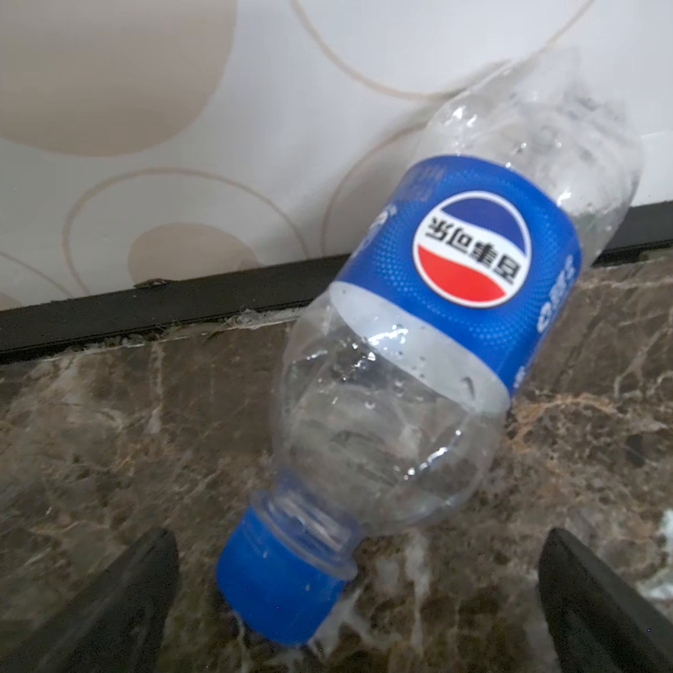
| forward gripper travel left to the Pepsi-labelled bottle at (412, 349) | 1.2cm |
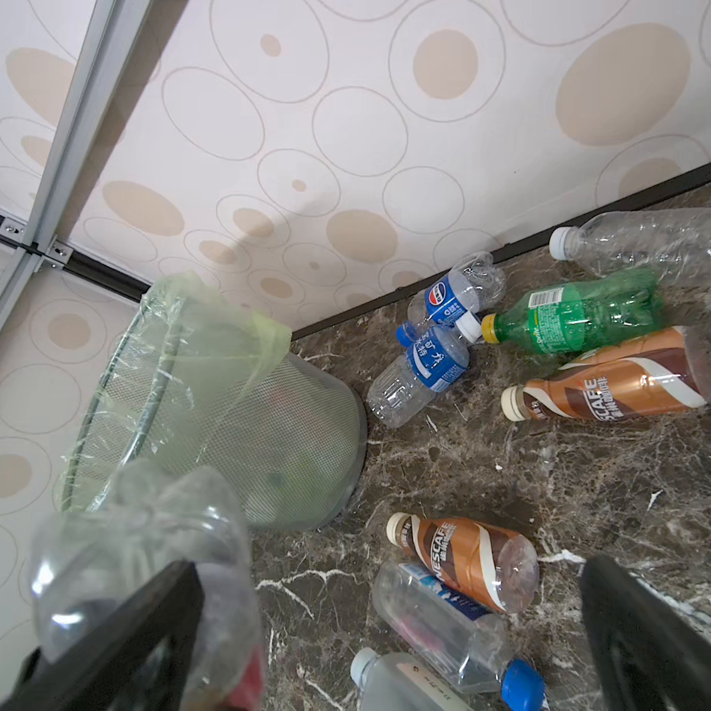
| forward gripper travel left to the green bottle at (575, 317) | 26.5cm |
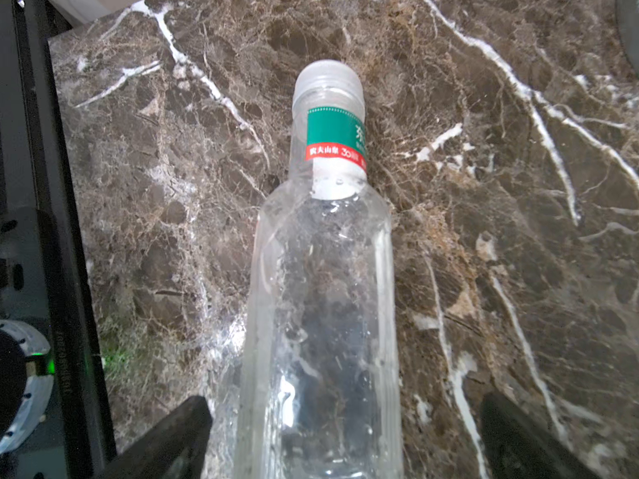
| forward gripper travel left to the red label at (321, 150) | 7.6cm |
